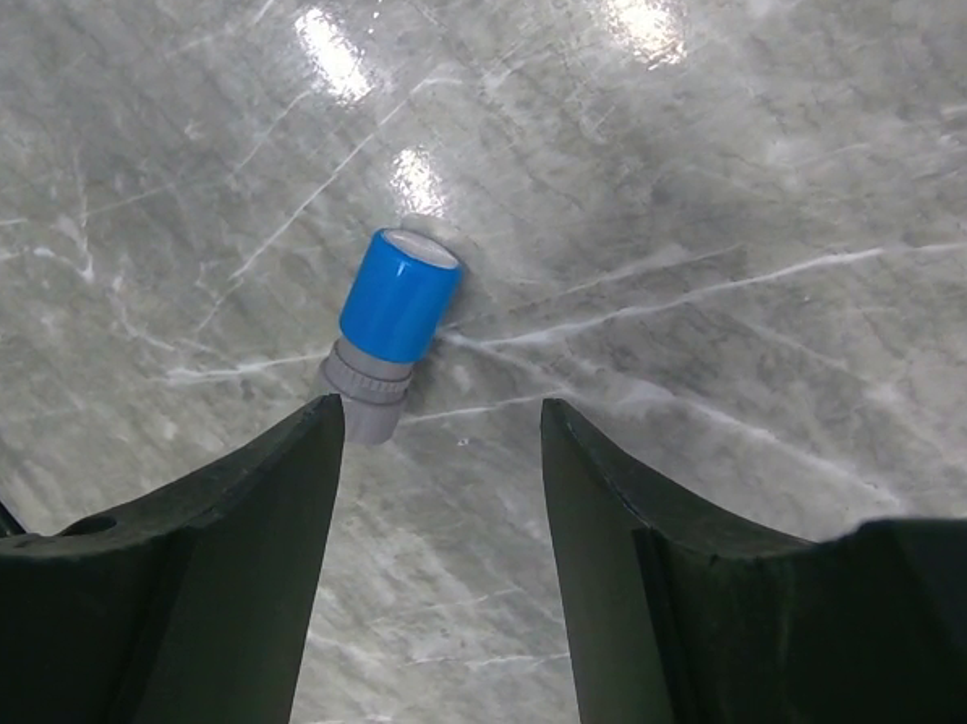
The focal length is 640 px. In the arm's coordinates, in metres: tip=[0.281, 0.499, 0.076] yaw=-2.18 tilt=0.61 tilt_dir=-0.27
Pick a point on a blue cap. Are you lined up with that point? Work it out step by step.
Blue cap: at (407, 279)
Where the gripper would land if lowered straight down: (485, 339)
Gap right in the image ≈ -0.017 m
Gap up in the image ≈ 0.024 m
Image right, in the arm's axes = (cos(yaw), sin(yaw)) = (cos(-2.18), sin(-2.18)) = (-0.572, -0.820)
Image up, in the arm's axes = (-sin(yaw), cos(yaw)) = (0.820, -0.572)
Move = gap right × image right + gap up × image up = -0.017 × (-0.572, -0.820) + 0.024 × (0.820, -0.572) = (0.029, 0.000) m
Target = tip + move = (0.281, 0.499) + (0.029, 0.000) = (0.310, 0.499) m
Length of the move = √(0.029² + 0.000²) = 0.029 m
Lined up (within 0.02 m)? 0.029 ≥ 0.02, so no
